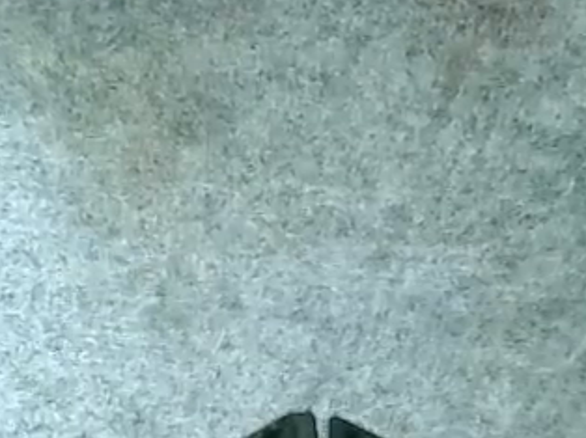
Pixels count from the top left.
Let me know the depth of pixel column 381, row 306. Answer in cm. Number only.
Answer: 23.2
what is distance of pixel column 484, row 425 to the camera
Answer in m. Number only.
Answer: 0.229
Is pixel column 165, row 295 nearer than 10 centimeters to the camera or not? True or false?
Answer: False
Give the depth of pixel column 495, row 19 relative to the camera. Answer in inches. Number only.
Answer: 8.9
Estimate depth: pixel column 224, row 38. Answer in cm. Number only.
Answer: 23.6
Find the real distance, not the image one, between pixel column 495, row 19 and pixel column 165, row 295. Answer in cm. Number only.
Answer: 11.8
